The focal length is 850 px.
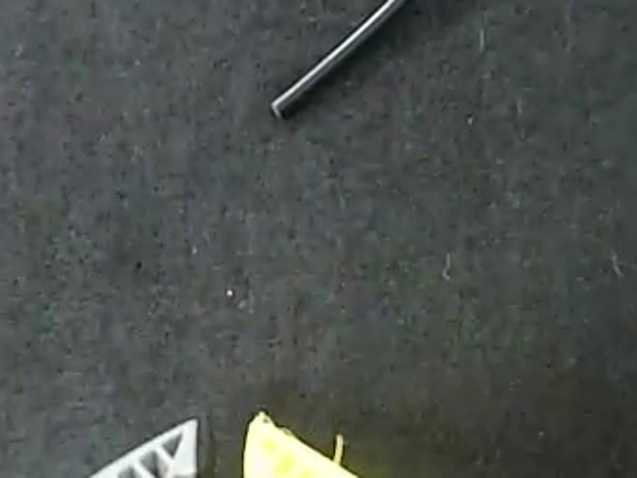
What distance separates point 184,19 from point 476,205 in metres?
0.060

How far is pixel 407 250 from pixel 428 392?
0.077ft

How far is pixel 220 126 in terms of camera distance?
0.148 metres

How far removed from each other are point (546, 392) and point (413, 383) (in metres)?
0.020

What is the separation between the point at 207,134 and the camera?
14.8 centimetres

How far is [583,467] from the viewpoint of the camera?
0.133 metres

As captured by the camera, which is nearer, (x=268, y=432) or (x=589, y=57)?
(x=268, y=432)

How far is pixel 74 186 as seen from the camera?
14.7cm

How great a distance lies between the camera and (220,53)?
151 mm

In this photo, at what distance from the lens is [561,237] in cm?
14.1

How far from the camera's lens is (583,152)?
14.4 cm

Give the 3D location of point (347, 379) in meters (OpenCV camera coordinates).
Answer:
(0.005, 0.023, 0.137)

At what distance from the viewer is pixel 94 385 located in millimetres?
139

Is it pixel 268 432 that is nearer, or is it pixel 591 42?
pixel 268 432

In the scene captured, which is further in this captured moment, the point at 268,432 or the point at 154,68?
the point at 154,68

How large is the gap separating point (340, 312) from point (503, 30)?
0.179 ft

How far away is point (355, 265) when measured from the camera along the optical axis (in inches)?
5.56

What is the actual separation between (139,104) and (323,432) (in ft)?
0.213

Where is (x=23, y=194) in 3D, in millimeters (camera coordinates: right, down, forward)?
(-52, -8, 147)

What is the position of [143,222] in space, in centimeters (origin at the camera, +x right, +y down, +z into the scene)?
(-3.0, -0.3, 14.5)

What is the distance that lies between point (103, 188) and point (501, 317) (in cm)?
7.0
